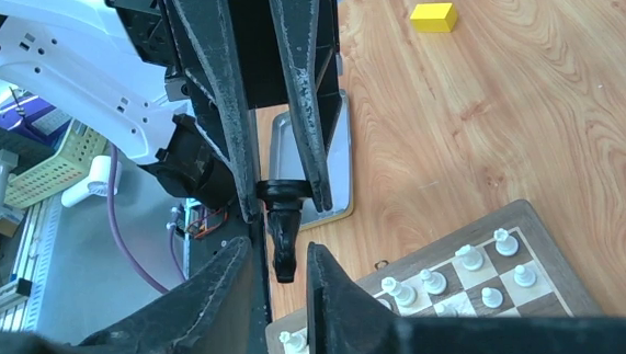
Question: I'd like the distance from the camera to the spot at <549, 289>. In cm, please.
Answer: 37.2 cm

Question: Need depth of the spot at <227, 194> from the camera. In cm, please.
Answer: 63.3 cm

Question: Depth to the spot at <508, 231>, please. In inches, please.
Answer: 16.2 in

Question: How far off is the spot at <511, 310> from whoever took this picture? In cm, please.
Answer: 37.9 cm

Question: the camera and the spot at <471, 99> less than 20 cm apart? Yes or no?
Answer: No

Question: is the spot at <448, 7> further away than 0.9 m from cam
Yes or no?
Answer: No

